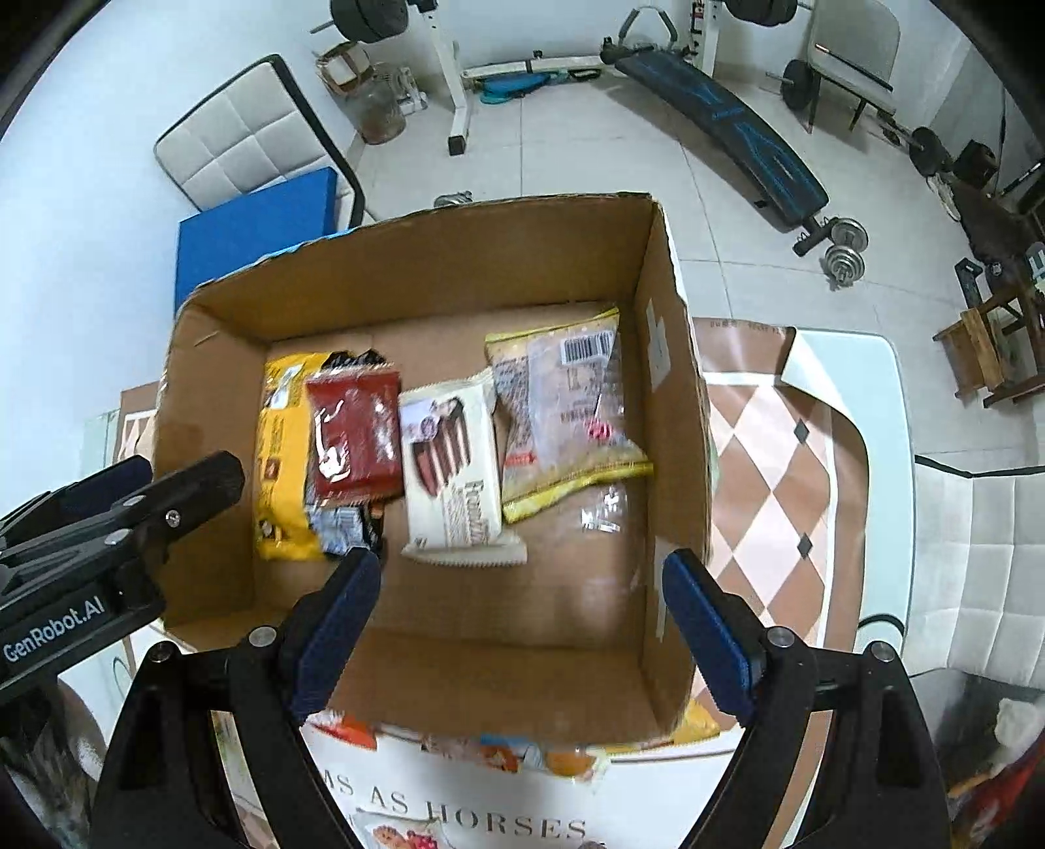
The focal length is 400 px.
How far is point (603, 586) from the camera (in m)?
0.26
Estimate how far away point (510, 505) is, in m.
0.24
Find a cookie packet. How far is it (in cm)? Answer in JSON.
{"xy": [451, 484], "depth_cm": 25.2}
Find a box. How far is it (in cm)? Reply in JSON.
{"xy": [563, 646], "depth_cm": 25.4}
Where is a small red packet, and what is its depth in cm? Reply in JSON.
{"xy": [357, 464], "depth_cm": 25.4}
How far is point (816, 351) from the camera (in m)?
0.26
